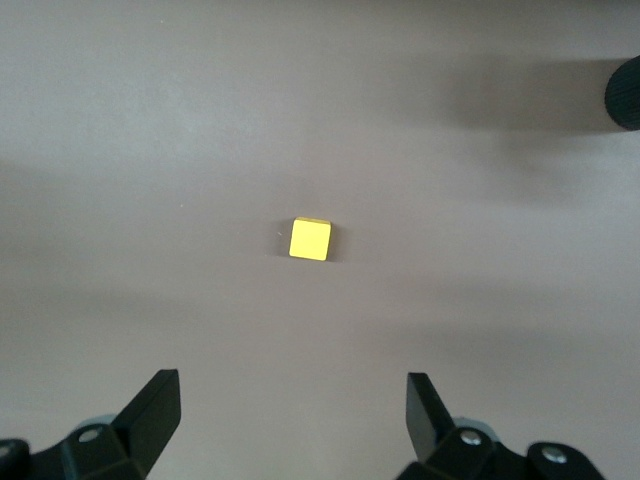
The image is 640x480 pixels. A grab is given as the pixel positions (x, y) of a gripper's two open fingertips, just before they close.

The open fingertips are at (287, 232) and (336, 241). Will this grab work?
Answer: Yes

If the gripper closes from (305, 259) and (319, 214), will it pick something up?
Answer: Yes

